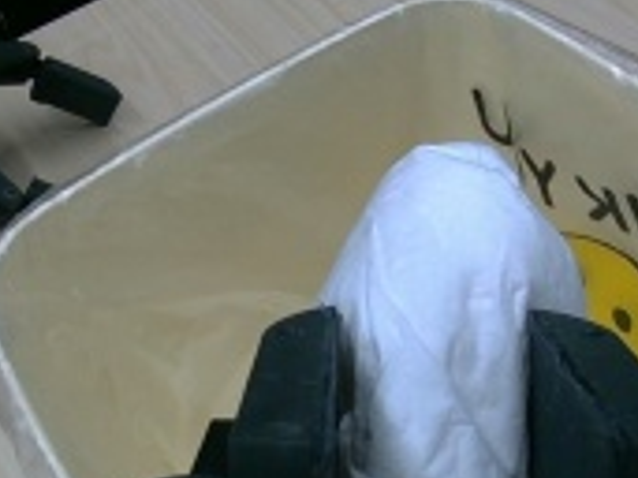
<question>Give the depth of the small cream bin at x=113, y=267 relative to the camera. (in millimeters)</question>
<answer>It's about 213 millimeters away.</answer>
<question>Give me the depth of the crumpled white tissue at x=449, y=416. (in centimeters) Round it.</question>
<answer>It's about 9 centimeters away.</answer>
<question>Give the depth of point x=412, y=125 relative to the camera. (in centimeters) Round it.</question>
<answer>The camera is 25 centimeters from point x=412, y=125.</answer>
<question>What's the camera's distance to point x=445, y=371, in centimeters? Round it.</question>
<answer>Its depth is about 10 centimeters.</answer>
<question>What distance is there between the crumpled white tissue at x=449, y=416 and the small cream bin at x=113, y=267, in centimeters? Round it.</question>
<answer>It comes to 14 centimeters.</answer>
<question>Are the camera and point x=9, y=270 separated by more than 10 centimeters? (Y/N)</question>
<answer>Y.</answer>
